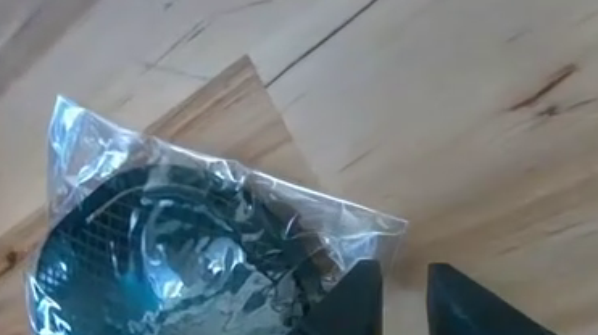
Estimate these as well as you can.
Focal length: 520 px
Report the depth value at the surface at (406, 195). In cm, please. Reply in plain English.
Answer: The camera is separated from the surface at (406, 195) by 10.7 centimetres.
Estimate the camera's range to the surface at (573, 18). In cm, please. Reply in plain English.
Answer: From the lens, the surface at (573, 18) is about 8.7 centimetres away.
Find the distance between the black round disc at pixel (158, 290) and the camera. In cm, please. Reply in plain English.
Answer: The camera sees the black round disc at pixel (158, 290) at a depth of 13.5 centimetres.
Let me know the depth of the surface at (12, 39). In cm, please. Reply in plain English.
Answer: The surface at (12, 39) appears at a camera distance of 14.7 centimetres.
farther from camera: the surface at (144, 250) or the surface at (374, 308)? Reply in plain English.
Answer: In terms of distance to the camera, between the surface at (144, 250) and the surface at (374, 308) the larger belongs to the surface at (144, 250).
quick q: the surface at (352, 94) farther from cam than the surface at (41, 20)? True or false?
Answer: false
